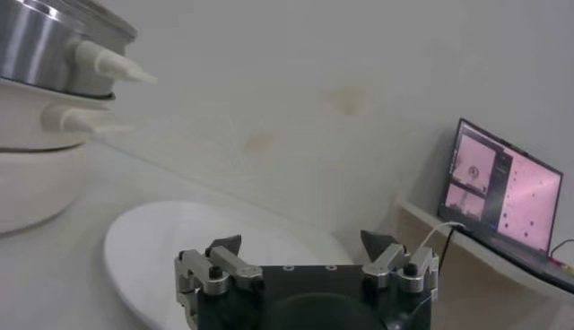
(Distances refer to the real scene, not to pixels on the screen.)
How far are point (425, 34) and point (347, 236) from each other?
21.26 inches

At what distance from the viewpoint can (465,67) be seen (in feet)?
2.465

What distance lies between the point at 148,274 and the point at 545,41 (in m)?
1.046

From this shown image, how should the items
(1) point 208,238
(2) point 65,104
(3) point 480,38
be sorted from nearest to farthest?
(2) point 65,104, (1) point 208,238, (3) point 480,38

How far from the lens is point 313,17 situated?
67.1cm

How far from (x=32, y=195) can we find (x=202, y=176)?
41.0 cm

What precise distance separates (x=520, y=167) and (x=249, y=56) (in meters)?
0.749

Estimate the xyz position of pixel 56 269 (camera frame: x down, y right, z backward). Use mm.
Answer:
(91, -213, -267)

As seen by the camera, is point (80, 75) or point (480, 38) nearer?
point (80, 75)

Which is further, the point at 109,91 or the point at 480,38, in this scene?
the point at 480,38

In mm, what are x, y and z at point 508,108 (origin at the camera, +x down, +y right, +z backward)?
(-166, 591, -790)

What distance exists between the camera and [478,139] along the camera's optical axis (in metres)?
0.746

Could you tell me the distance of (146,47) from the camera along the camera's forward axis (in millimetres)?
623

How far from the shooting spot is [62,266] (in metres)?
0.274

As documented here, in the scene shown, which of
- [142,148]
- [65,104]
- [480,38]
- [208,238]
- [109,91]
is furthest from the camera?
[480,38]

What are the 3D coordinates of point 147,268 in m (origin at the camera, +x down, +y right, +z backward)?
(0.101, -0.147, -0.303)

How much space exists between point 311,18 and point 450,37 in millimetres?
358

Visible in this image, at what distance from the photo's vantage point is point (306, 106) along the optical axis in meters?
0.703

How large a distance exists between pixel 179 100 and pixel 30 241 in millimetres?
431

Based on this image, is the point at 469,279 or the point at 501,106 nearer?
the point at 469,279

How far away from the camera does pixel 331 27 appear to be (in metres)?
0.682

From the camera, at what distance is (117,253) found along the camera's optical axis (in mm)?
287

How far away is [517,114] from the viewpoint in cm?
79.7
